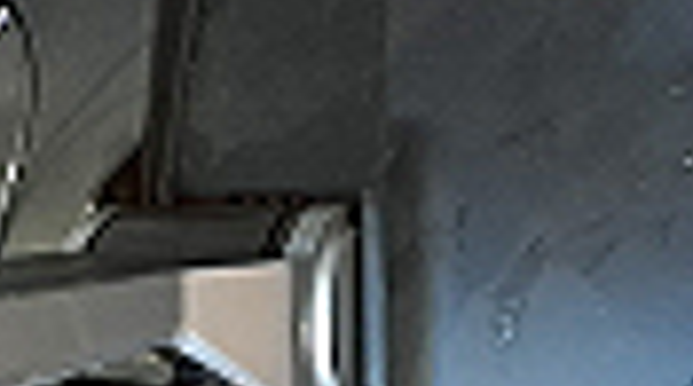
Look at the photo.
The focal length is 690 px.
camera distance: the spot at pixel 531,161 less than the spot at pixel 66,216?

Yes.

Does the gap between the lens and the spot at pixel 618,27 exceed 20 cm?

Yes.

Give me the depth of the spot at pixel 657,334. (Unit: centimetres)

37.9 cm.

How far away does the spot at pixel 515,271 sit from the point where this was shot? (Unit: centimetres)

40.6 cm.

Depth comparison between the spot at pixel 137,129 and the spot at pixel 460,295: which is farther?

The spot at pixel 137,129.

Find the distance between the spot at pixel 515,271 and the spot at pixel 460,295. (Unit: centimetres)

3.5 cm.

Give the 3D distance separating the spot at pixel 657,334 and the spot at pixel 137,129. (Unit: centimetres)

37.2 cm.

